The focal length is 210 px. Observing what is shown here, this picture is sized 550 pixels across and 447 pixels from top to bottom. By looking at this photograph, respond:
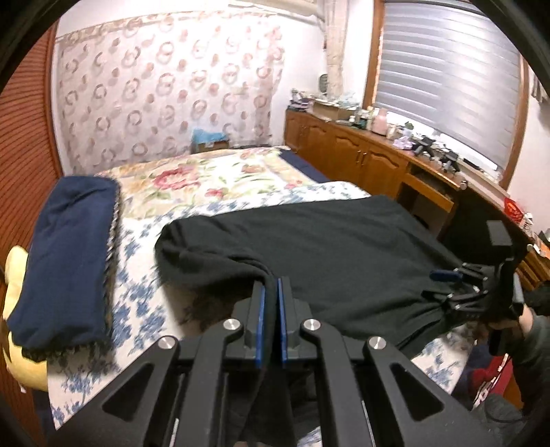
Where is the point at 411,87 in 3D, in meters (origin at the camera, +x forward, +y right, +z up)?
(1.215, 1.201, 1.223)

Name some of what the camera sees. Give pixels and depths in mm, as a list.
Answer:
- black fleece garment [327,248]: 308 mm

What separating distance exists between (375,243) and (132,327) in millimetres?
370

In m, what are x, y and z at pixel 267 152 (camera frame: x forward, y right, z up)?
(1.479, -0.042, 0.559)

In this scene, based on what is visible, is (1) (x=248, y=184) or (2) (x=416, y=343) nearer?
(2) (x=416, y=343)

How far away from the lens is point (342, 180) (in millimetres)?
1725

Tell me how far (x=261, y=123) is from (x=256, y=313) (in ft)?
7.56

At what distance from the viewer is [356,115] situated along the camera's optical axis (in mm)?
1650

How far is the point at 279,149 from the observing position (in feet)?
5.13

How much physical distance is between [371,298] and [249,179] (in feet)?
3.19

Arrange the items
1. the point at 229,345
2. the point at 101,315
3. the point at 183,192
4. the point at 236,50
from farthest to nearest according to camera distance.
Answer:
the point at 236,50, the point at 183,192, the point at 101,315, the point at 229,345

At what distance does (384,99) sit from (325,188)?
177.4 cm

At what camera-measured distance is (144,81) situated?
1273 millimetres

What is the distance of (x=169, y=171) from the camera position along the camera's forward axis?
3.704 feet

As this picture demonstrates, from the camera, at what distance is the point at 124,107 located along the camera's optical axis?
131.1 centimetres

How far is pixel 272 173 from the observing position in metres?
1.20

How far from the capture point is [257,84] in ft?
5.84

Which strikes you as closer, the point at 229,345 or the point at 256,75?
the point at 229,345
